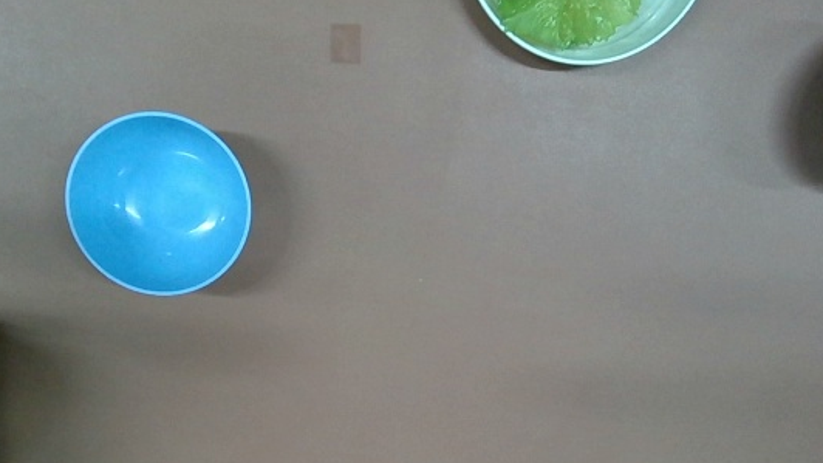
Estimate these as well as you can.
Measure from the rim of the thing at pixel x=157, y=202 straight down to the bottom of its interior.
46 millimetres

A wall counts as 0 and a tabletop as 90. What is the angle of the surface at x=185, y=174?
84°

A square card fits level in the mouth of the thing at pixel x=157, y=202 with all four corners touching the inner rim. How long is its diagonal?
127 millimetres

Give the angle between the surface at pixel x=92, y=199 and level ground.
62°

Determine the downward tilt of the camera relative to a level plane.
80°

